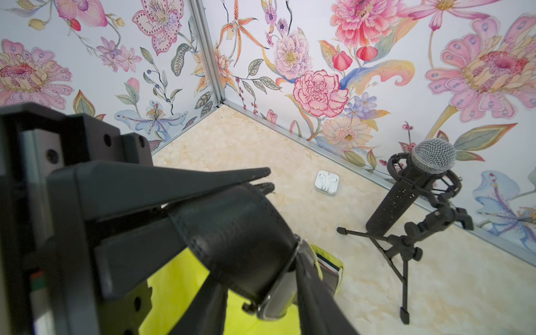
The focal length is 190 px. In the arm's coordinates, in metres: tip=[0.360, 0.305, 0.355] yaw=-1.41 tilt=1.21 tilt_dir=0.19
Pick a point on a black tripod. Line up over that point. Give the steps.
Black tripod: pixel (445, 215)
Spot straight below the gripper: (263, 267)
Gap right in the image ≈ 0.229 m
Gap up in the image ≈ 0.090 m
Image right, in the arm's axes = (cos(yaw), sin(yaw)) = (cos(-1.41), sin(-1.41)) = (0.160, -0.987)
Image up, in the arm's axes = (-sin(yaw), cos(yaw)) = (0.987, 0.160)
Move = gap right × image right + gap up × image up = 0.229 × (0.160, -0.987) + 0.090 × (0.987, 0.160) = (0.125, -0.212) m
Target = tip + move = (0.360, 0.305) + (0.125, -0.212) = (0.485, 0.093) m
Distance to move = √(0.125² + (-0.212)²) = 0.246 m
Lined up already (within 0.02 m)? 0.246 ≥ 0.02, so no
